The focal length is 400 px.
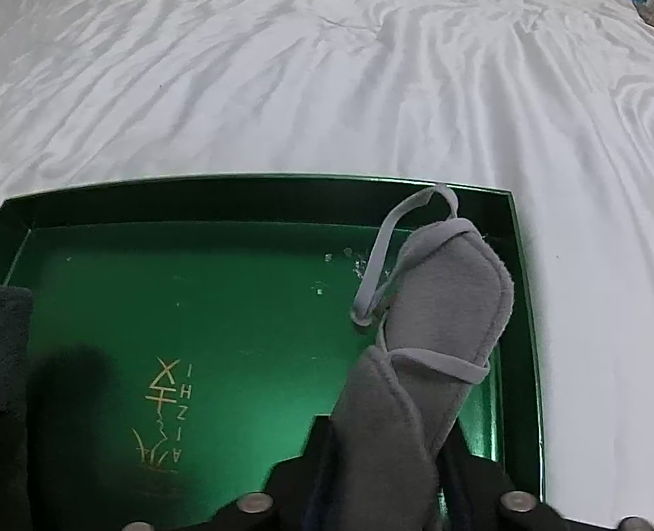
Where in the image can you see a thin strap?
(443, 364)

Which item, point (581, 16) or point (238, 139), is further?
point (581, 16)

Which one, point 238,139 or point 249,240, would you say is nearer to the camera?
point 249,240

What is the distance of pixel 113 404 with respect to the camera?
6.75 inches

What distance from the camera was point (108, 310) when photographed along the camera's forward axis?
19.9cm

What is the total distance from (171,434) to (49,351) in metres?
0.10

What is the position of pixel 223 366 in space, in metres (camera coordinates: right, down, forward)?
(-0.049, 0.045, 0.180)

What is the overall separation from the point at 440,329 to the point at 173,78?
326 millimetres

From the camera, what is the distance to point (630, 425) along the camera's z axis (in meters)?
0.14

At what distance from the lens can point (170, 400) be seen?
17.2cm

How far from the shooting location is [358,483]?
8.7cm

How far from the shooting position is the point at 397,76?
299mm

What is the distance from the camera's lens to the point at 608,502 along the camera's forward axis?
0.12m

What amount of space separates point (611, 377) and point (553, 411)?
4.0cm

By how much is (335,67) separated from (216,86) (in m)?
0.10

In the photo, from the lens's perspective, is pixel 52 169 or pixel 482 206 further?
pixel 52 169

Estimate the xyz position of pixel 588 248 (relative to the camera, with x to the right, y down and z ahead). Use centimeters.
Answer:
(14.7, -1.4, 19.6)

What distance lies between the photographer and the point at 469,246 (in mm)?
95
